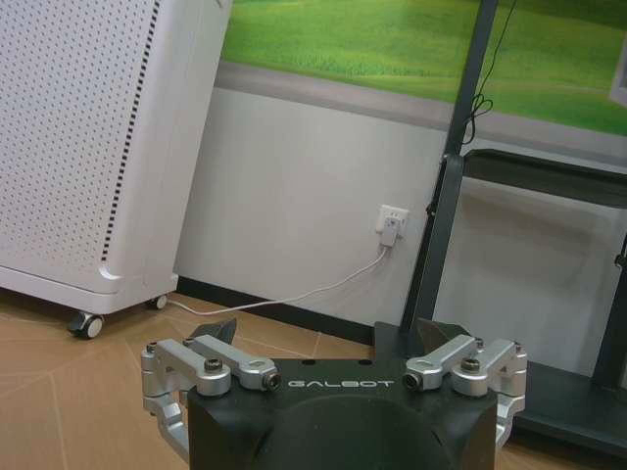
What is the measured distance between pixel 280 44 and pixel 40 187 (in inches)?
31.77

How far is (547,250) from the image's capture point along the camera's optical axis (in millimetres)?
1126

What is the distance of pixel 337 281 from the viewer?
1.206m

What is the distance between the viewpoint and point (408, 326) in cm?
105.9

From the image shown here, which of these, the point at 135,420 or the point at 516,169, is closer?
the point at 135,420

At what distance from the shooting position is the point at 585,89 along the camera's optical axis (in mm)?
1096

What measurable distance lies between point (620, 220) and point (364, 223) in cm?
73.5

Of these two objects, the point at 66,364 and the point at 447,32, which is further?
the point at 447,32

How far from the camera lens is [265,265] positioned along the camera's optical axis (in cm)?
123.3

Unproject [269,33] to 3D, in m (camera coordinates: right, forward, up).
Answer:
(-0.122, 1.203, 0.649)

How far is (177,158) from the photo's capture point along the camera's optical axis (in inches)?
36.11

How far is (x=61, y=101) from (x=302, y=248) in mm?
727

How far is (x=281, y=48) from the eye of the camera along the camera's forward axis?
1.201 m

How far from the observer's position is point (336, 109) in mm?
1187

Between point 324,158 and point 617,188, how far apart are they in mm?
745

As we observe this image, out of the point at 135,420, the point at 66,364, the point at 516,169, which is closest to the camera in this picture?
the point at 135,420

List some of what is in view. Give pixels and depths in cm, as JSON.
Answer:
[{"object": "white plug", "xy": [392, 226], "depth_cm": 114.1}]

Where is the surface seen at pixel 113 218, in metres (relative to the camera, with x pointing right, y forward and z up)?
(-0.392, 0.764, 0.039)
